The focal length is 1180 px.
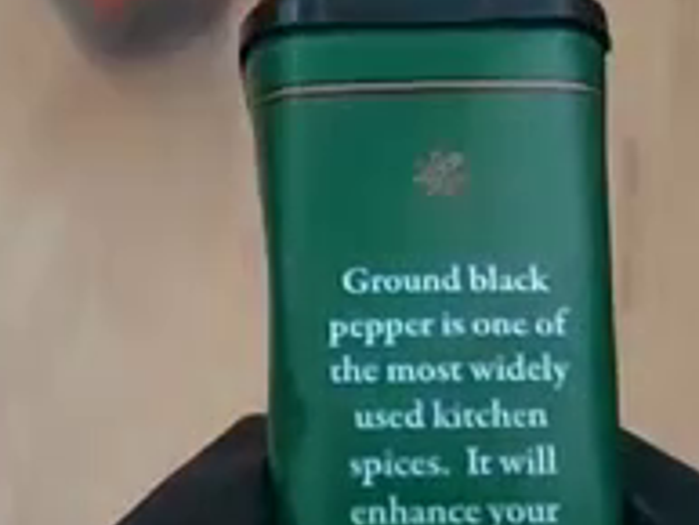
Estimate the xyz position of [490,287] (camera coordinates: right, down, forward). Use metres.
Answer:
(0.010, 0.002, 0.089)

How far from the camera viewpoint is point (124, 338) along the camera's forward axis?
0.332 meters

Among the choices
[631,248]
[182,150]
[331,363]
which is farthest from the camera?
[631,248]

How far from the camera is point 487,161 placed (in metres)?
0.092

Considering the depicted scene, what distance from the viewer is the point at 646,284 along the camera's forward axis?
0.472m

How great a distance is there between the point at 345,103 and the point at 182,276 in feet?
0.869

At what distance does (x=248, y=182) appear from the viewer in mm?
381

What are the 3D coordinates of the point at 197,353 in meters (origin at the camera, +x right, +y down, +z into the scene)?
(-0.045, 0.027, 0.344)

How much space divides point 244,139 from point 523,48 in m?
0.299

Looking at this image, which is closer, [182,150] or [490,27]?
[490,27]

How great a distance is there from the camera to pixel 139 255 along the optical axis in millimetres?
347

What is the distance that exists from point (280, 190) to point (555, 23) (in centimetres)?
2.6

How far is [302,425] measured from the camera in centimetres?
8.6

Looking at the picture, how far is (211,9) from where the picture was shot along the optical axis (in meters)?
0.389

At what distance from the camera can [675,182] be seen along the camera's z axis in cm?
51.1

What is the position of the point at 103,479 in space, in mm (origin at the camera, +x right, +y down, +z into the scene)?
(-66, 58, 312)

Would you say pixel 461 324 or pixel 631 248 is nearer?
pixel 461 324

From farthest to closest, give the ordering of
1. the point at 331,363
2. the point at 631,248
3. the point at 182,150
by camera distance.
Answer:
1. the point at 631,248
2. the point at 182,150
3. the point at 331,363

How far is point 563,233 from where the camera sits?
0.090 m

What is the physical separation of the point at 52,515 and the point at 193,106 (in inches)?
5.68

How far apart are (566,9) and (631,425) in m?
0.359

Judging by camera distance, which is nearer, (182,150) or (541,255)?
(541,255)
